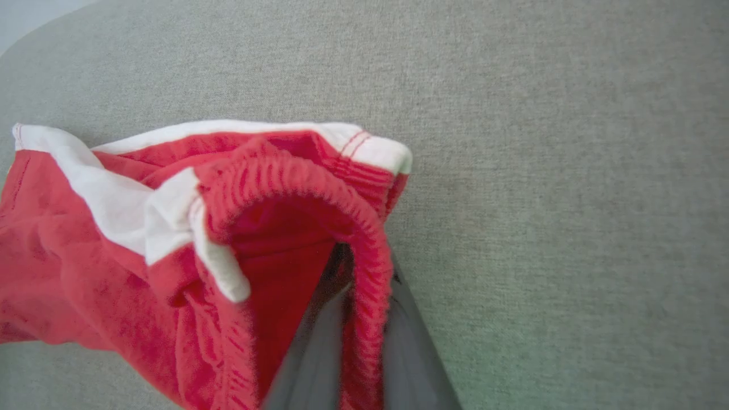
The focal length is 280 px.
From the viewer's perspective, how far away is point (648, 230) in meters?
0.099

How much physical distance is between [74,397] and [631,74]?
33.1 cm

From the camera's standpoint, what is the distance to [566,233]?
0.106m

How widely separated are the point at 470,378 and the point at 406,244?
2.17 inches

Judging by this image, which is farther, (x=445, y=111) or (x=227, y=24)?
(x=227, y=24)

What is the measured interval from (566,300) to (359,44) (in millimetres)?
160

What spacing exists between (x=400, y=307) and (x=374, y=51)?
0.142 metres

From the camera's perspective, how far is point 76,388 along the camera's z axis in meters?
0.151

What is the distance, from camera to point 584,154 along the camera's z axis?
0.112 metres

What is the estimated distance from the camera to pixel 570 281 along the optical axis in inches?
4.01

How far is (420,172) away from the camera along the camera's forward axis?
12.7 centimetres

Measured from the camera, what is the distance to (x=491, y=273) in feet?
0.358

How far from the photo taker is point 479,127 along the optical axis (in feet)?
0.415

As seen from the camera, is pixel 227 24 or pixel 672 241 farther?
pixel 227 24

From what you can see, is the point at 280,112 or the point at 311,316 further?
the point at 280,112

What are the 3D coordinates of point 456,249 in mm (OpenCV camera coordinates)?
(39, 19, 114)

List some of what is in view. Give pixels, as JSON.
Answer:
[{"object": "garment", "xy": [85, 255]}]

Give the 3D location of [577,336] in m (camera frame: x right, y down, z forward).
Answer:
(0.078, 0.048, 0.097)
